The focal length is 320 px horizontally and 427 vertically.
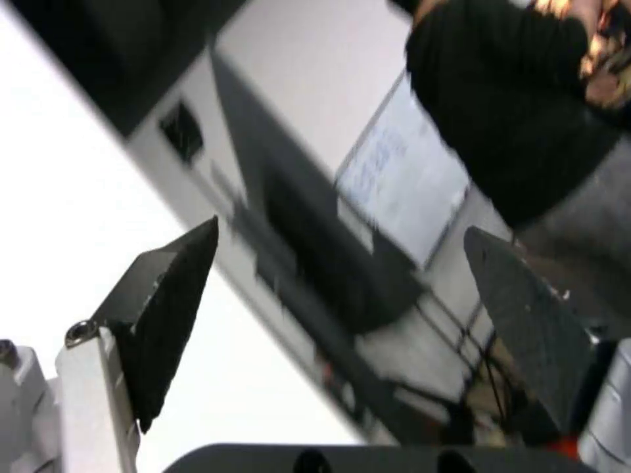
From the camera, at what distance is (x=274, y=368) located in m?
0.571

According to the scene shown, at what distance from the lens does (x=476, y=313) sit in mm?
2619

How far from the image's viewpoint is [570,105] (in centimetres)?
86.2

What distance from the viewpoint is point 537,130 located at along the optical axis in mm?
886

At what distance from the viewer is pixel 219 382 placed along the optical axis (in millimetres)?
562

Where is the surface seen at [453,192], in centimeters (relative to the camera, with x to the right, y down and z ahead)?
(113.3, -28.5, 261.2)

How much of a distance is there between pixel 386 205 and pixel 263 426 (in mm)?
2209

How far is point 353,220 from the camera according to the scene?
1.996ft

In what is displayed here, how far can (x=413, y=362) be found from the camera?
8.366 ft

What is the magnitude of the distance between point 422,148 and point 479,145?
68.59 inches

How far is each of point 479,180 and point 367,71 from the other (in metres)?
2.018

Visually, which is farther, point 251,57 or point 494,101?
point 251,57

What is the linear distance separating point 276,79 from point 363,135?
890 mm

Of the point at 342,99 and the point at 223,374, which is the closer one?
the point at 223,374

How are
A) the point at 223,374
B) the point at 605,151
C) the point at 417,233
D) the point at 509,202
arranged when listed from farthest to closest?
1. the point at 417,233
2. the point at 509,202
3. the point at 605,151
4. the point at 223,374

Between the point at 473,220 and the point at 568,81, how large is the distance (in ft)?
6.651

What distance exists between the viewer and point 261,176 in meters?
0.786

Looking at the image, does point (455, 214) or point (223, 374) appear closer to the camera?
point (223, 374)

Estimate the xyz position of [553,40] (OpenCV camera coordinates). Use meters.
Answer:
(0.609, -0.382, 0.812)

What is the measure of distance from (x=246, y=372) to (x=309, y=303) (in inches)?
7.15

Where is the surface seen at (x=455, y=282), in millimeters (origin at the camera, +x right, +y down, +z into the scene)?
(1186, 277, 2696)

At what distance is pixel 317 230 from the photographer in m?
0.700

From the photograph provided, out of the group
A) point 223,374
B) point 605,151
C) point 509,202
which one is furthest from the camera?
point 509,202
